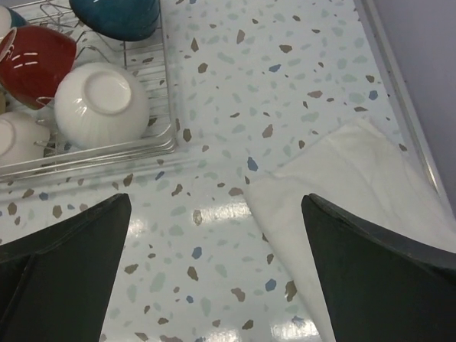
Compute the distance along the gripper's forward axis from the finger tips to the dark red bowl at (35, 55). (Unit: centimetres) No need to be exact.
26 cm.
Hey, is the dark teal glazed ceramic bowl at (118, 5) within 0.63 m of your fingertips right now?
Yes.
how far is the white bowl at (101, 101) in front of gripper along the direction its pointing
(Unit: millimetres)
186 mm.
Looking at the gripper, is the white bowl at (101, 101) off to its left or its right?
Left.
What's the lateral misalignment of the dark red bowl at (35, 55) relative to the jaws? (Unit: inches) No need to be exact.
Left 9 in.
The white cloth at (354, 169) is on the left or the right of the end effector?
Right.
